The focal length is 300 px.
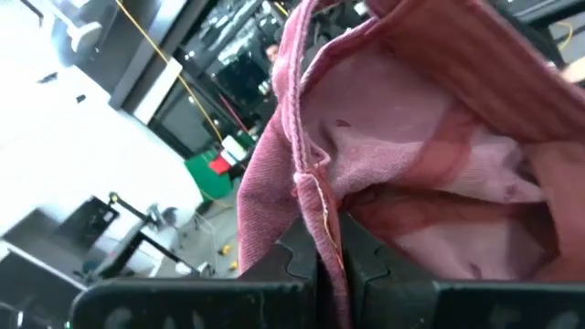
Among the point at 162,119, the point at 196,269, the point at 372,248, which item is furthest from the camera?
the point at 162,119

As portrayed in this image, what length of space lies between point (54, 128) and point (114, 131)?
636 mm

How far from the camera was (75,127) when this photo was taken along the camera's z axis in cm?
347.6

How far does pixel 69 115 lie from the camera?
11.323ft

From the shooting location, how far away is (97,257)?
2840mm

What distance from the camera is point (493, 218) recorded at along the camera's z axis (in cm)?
14.4

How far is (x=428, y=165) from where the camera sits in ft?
0.438

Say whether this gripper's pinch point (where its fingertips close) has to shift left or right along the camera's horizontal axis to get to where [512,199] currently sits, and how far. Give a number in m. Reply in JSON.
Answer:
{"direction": "right", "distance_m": 0.095}

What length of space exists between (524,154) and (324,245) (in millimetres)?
132

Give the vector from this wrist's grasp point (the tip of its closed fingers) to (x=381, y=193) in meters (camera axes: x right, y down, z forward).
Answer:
(0.030, -0.007, 0.028)

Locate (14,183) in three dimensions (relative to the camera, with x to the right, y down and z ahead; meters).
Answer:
(-2.859, 0.163, 2.976)

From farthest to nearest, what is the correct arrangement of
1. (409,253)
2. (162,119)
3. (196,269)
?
(162,119) → (196,269) → (409,253)

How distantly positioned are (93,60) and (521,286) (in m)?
4.462

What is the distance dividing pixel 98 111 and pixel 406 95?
4.430m

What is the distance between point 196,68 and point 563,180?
392.6cm

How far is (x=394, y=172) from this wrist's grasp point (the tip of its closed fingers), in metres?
0.041

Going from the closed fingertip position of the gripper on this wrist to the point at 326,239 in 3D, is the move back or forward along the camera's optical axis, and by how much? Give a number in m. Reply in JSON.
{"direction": "back", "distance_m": 0.032}

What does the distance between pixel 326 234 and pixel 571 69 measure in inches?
32.67

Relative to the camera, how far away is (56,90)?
3368 mm

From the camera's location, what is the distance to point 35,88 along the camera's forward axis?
3.203m

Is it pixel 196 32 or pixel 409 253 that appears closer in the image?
pixel 409 253

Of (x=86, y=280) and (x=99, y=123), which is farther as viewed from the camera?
(x=99, y=123)

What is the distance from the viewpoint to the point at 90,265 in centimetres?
280.9

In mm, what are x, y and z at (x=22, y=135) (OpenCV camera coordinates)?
(-2869, -332, 3074)

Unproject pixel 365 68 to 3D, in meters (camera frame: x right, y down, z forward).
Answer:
(0.033, -0.046, 0.138)

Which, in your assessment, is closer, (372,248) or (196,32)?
(372,248)

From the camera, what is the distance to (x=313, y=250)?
72 millimetres
